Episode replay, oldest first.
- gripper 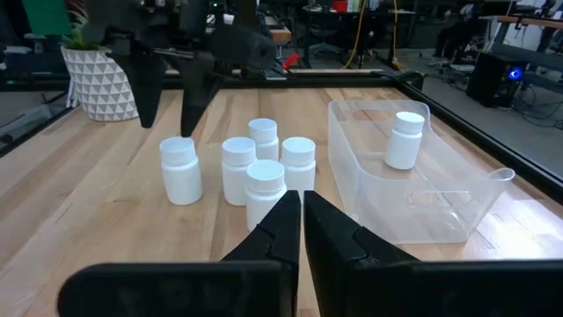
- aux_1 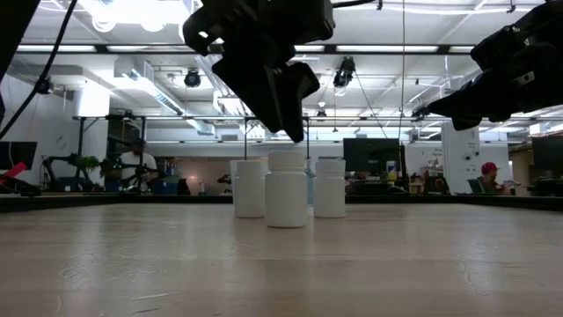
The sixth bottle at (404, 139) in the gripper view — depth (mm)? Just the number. 365
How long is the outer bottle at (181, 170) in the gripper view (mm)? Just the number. 78
